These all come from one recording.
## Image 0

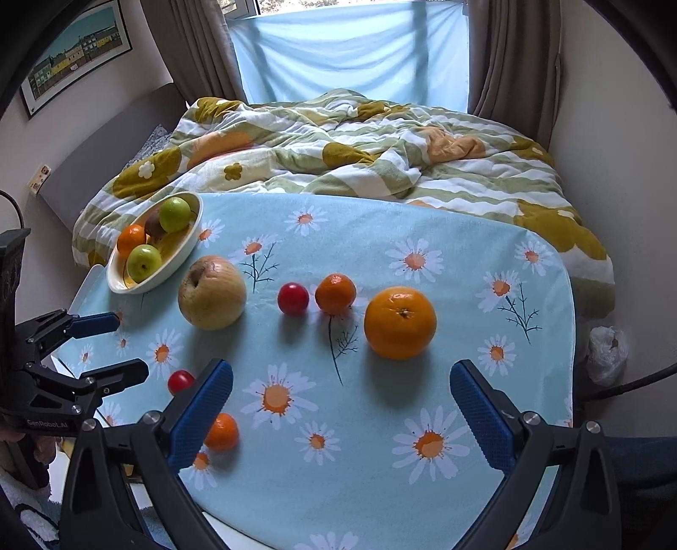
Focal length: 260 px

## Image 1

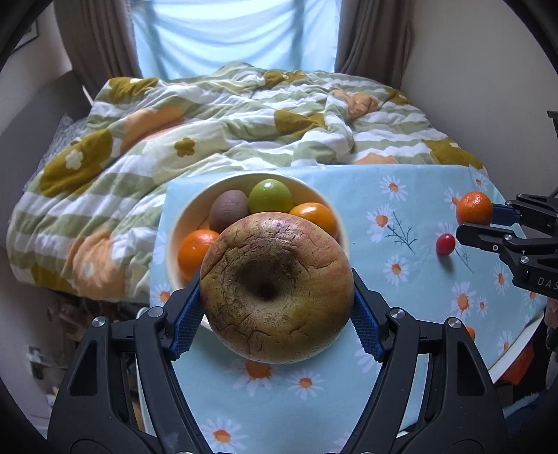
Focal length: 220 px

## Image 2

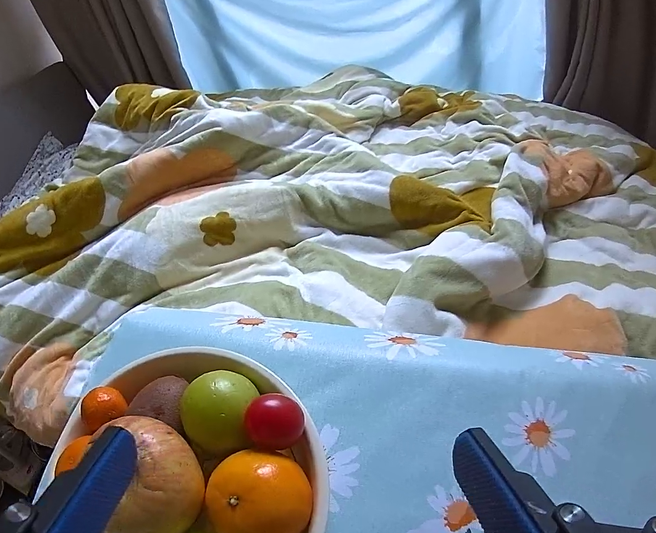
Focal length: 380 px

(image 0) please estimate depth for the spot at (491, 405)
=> 7.5 cm.
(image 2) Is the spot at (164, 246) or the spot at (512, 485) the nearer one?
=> The spot at (512, 485).
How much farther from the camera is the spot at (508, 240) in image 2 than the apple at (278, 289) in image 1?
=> 39.5 cm.
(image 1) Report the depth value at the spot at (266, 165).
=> 54.7 cm.
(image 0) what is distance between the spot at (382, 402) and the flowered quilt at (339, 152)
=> 66.3 cm.
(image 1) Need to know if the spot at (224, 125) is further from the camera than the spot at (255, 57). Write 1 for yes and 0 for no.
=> 0
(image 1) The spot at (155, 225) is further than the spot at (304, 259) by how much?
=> 35.7 cm.
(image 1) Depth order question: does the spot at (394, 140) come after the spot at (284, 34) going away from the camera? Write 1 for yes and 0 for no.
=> 0
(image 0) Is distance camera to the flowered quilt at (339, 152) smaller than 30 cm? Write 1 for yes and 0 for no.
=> 0
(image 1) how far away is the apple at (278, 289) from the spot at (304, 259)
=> 1.5 cm.
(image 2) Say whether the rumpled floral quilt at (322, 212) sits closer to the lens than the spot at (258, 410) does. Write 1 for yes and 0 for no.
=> 0
